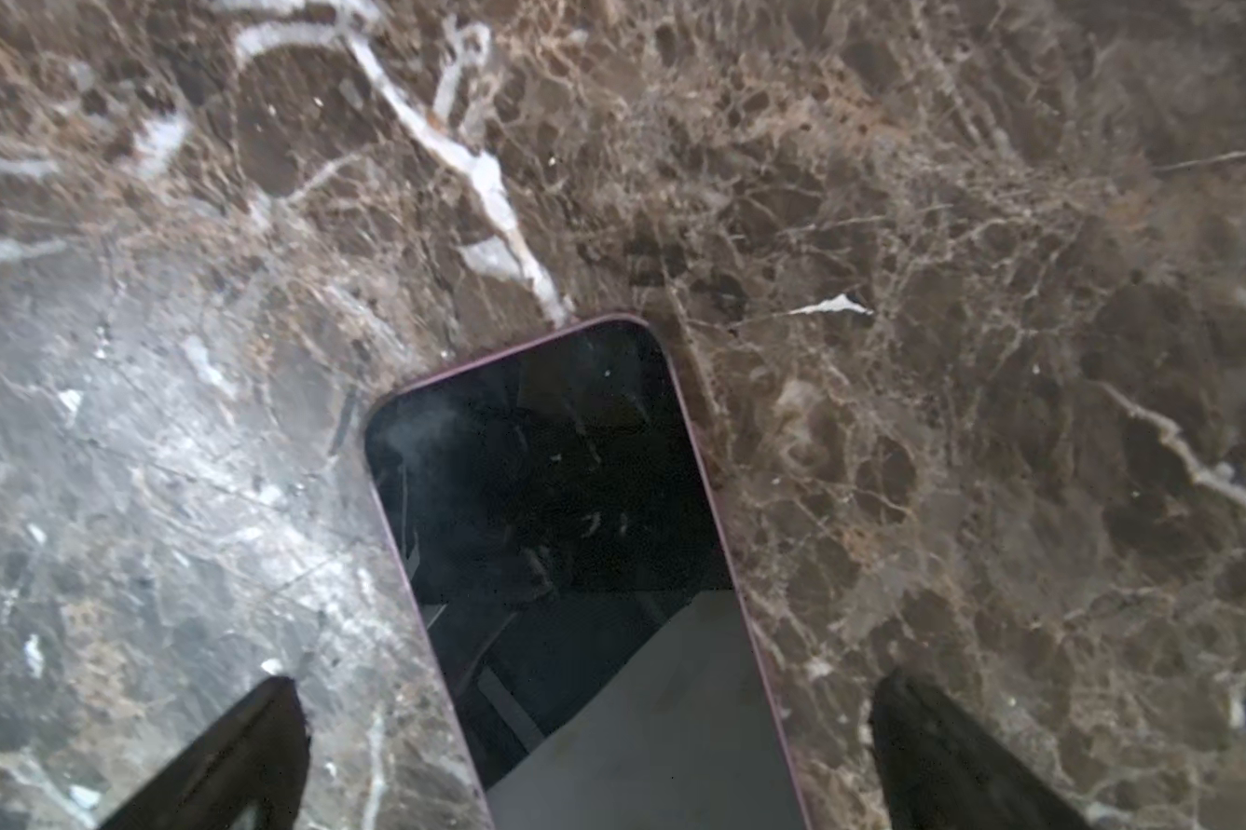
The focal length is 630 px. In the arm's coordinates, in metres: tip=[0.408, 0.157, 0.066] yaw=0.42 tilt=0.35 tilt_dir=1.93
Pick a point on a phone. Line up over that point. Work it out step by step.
Phone: pixel (531, 457)
Spot straight below the gripper: (579, 552)
Offset right in the image ≈ -0.010 m
Offset up in the image ≈ 0.022 m
Image right, in the arm's axes = (cos(yaw), sin(yaw)) = (cos(0.42), sin(0.42)) = (0.913, 0.408)
Image up, in the arm's axes = (-sin(yaw), cos(yaw)) = (-0.408, 0.913)
Move = offset right * image right + offset up * image up = -0.010 * (0.913, 0.408) + 0.022 * (-0.408, 0.913) = (-0.018, 0.016) m
Target = tip + move = (0.408, 0.157) + (-0.018, 0.016) = (0.390, 0.173) m
Length of the move = sqrt((-0.018)^2 + 0.016^2) = 0.024 m
Lined up before moving (within 0.02 m)? 0.024 >= 0.02, so no
